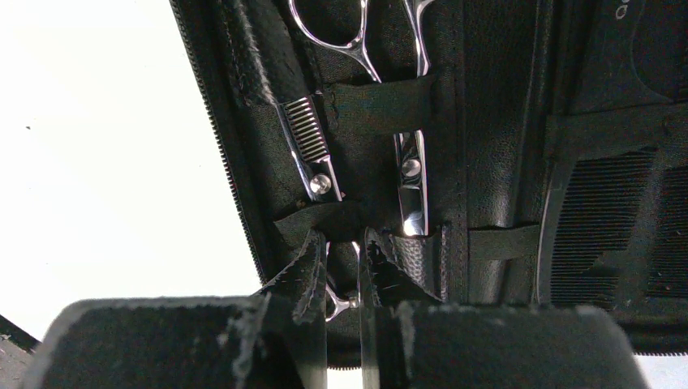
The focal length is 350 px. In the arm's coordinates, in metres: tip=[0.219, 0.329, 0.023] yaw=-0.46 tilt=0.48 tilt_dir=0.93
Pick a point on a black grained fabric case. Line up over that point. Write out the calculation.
Black grained fabric case: pixel (545, 105)
Going straight down, the gripper lands at: (345, 236)
Error right in the picture ≈ 0.074 m
Error up in the picture ≈ 0.054 m
Picture right, in the arm's axes = (cos(yaw), sin(yaw)) = (cos(-0.46), sin(-0.46)) = (0.896, -0.444)
Picture up, in the arm's axes = (-sin(yaw), cos(yaw)) = (0.444, 0.896)
Move = error right × picture right + error up × picture up = 0.074 × (0.896, -0.444) + 0.054 × (0.444, 0.896) = (0.090, 0.016) m
New position = tip + move = (0.219, 0.329) + (0.090, 0.016) = (0.309, 0.345) m
Distance to move = √(0.090² + 0.016²) = 0.091 m
Lined up to begin with (within 0.02 m)? 0.091 ≥ 0.02, so no
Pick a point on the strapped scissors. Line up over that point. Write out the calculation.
Strapped scissors: pixel (409, 141)
Going straight down, the gripper lands at: (345, 236)
Error right in the picture ≈ 0.023 m
Error up in the picture ≈ 0.042 m
Picture right, in the arm's axes = (cos(yaw), sin(yaw)) = (cos(-0.46), sin(-0.46)) = (0.896, -0.444)
Picture up, in the arm's axes = (-sin(yaw), cos(yaw)) = (0.444, 0.896)
Move = error right × picture right + error up × picture up = 0.023 × (0.896, -0.444) + 0.042 × (0.444, 0.896) = (0.039, 0.027) m
New position = tip + move = (0.219, 0.329) + (0.039, 0.027) = (0.258, 0.356) m
Distance to move = √(0.039² + 0.027²) = 0.047 m
Lined up to begin with (within 0.02 m)? 0.047 ≥ 0.02, so no
